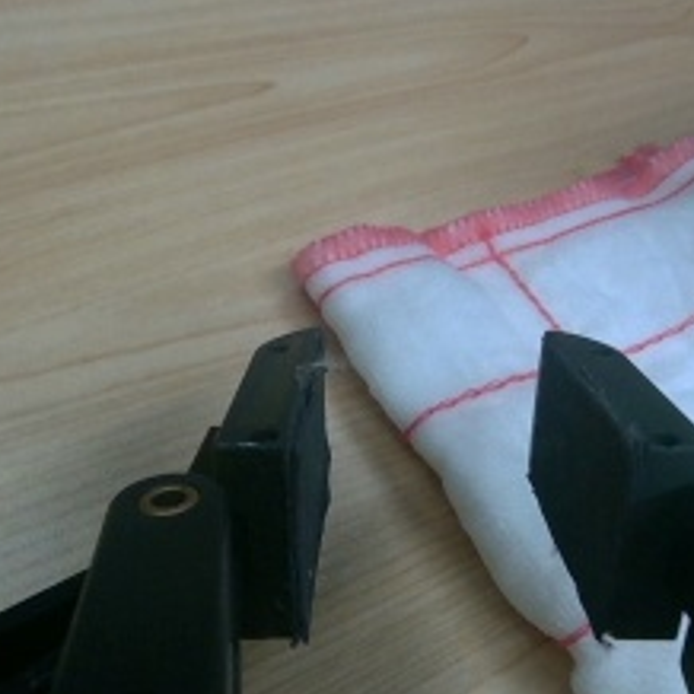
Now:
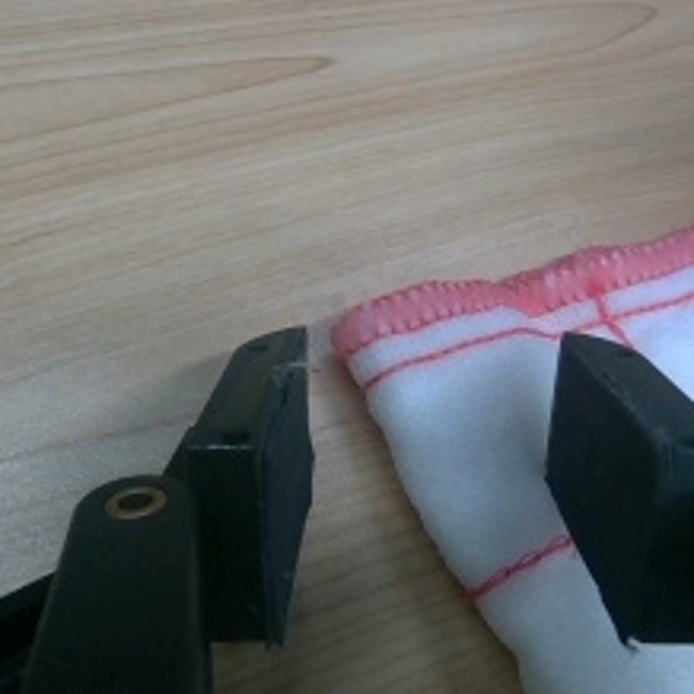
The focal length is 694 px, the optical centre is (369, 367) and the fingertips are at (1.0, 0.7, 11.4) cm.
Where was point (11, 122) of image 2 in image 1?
[30, 137]
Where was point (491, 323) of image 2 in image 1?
[410, 251]
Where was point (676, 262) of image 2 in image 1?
[543, 214]
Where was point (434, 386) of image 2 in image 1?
[373, 295]
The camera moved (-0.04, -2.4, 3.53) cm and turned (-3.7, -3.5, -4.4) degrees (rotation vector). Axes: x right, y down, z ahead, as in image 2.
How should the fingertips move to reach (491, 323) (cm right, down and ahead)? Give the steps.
Match in image 1: (410, 251)
Lens distortion: small
Corrected for the turn = (410, 251) rotated by (3.7, 3.5, 4.4) degrees = (464, 209)
Disparity in y = 209 - 323 = -114 px
Pixels from centre = 209 - 367 = -158 px
Depth = (focal length × move down - pixels from centre × move ahead) / disparity = (694 × (-2.4) - (-158) × 3.53) / (-114) = (-1665.6 - (-557.74)) / (-114) = -1107.86 / (-114) = 9.7 cm
Right of the camera = (x - centre x) × depth / focal length = (491 - 369) × 9.7 / 694 = 1.7 cm
Down from the camera = (y - centre y) × depth / focal length = (323 - 367) × 9.7 / 694 = -0.6 cm
Offset = (right, down, depth) - fingertips = (1.7, -0.6, 9.7) - (1.0, 0.7, 11.4) = (0.7, -1.3, -1.7) cm
If I closed now, would that point be between the fingertips? maybe
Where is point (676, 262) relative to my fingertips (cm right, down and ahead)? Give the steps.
Match in image 1: (543, 214)
Lens distortion: small
Corrected for the turn = (543, 214) rotated by (3.7, 3.5, 4.4) degrees = (605, 179)
Disparity in y = 179 - 262 = -83 px
Pixels from centre = 179 - 367 = -188 px
Depth = (focal length × move down - pixels from centre × move ahead) / disparity = (694 × (-2.4) - (-188) × 3.53) / (-83) = (-1665.6 - (-663.64)) / (-83) = -1001.96 / (-83) = 12.1 cm
Right of the camera = (x - centre x) × depth / focal length = (676 - 369) × 12.1 / 694 = 5.4 cm
Down from the camera = (y - centre y) × depth / focal length = (262 - 367) × 12.1 / 694 = -1.8 cm
Offset = (right, down, depth) - fingertips = (5.4, -1.8, 12.1) - (1.0, 0.7, 11.4) = (4.4, -2.5, 0.7) cm
If I closed now, would that point be between the fingertips? no
